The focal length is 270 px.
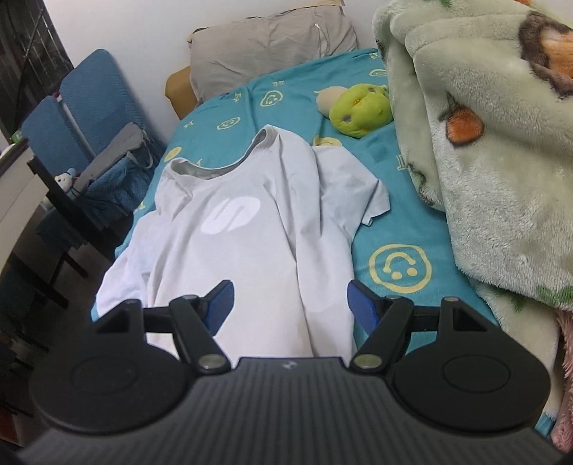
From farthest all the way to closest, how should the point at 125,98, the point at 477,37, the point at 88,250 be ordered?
the point at 88,250
the point at 125,98
the point at 477,37

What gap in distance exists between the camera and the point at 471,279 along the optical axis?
24.3cm

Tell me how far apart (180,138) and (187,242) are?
0.578 metres

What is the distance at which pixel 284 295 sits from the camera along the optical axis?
28.2cm

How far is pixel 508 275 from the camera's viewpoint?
0.166m

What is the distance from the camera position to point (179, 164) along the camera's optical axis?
0.506 meters

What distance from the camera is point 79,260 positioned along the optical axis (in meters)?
1.255

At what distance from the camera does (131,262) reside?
0.413 meters

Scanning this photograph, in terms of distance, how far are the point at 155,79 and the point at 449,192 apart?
1330 mm

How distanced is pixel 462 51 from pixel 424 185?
177mm

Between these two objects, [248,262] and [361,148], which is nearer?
[248,262]

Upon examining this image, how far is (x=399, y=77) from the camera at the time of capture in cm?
29.7

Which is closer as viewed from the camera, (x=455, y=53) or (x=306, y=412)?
(x=306, y=412)

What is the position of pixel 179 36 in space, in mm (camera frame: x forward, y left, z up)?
(918, 508, 850)

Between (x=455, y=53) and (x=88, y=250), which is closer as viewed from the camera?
(x=455, y=53)

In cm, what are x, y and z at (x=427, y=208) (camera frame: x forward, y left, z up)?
(33.4, -18.8, 1.9)

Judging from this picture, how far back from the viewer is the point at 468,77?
15.6cm

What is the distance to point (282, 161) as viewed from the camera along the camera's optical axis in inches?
17.19

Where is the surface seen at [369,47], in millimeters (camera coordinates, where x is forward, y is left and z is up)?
(972, -351, 788)

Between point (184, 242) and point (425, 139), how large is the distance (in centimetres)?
35.5

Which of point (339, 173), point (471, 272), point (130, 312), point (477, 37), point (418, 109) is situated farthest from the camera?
point (339, 173)

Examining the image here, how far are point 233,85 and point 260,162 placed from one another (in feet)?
2.134

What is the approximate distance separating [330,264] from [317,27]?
0.956 meters
